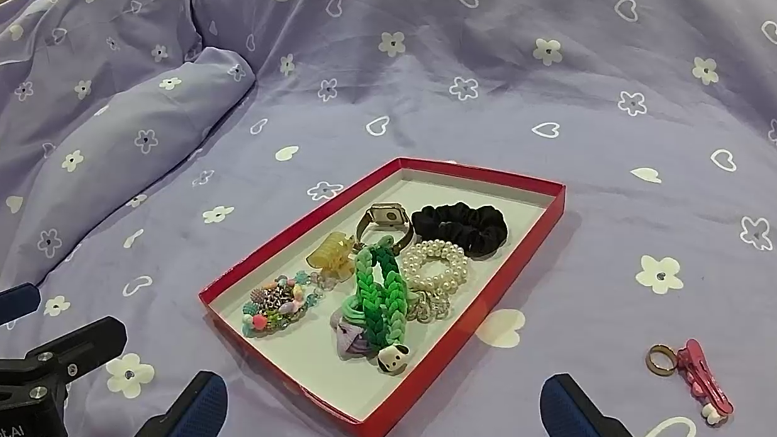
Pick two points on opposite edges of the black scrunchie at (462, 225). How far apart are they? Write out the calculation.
True size ≈ 8.8 cm
Edge pixels: (409, 226), (507, 234)
Size in pixels = sqrt((507 - 409)^2 + (234 - 226)^2) = 98 px
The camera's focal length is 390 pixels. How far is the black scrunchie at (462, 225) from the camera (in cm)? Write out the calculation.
Distance = focal length * true size / size in pixels = 390 * 8.8 / 98 = 35.0 cm
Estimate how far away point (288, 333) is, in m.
0.296
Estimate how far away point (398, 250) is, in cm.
34.8
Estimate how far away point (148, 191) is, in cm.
58.3
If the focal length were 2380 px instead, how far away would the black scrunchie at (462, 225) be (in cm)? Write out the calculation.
Distance = focal length * true size / size in pixels = 2380 * 8.8 / 98 = 213.7 cm
